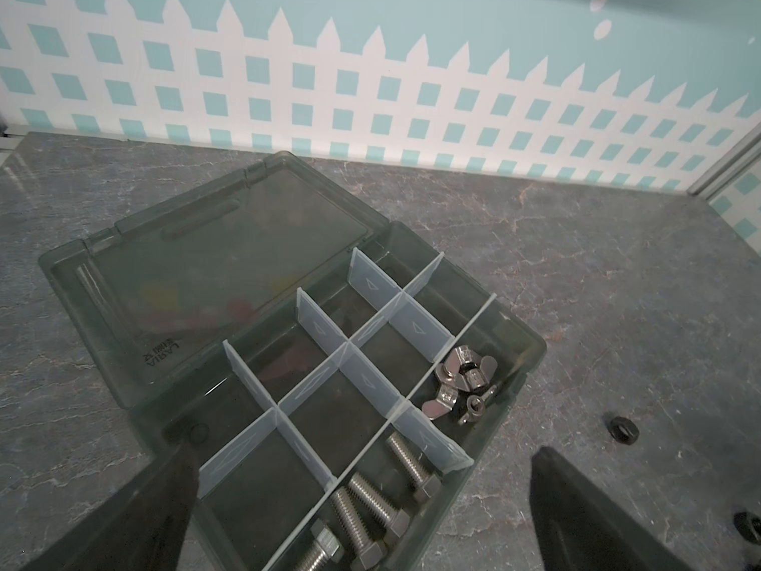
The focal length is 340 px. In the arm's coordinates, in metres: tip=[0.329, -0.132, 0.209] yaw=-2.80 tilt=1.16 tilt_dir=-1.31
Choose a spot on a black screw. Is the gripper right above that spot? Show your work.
Black screw: pixel (621, 427)
Spot straight below the gripper: (310, 529)
Offset right in the image ≈ 0.291 m
Offset up in the image ≈ 0.075 m
Image right, in the arm's axes = (cos(yaw), sin(yaw)) = (cos(-2.80), sin(-2.80)) = (-0.942, -0.335)
Image up, in the arm's axes = (-sin(yaw), cos(yaw)) = (0.335, -0.942)
Move = offset right × image right + offset up × image up = 0.291 × (-0.942, -0.335) + 0.075 × (0.335, -0.942) = (-0.249, -0.168) m
Target = tip + move = (0.329, -0.132) + (-0.249, -0.168) = (0.080, -0.300) m
Length of the move = √((-0.249)² + (-0.168)²) = 0.300 m
Lined up (within 0.02 m)? 0.300 ≥ 0.02, so no
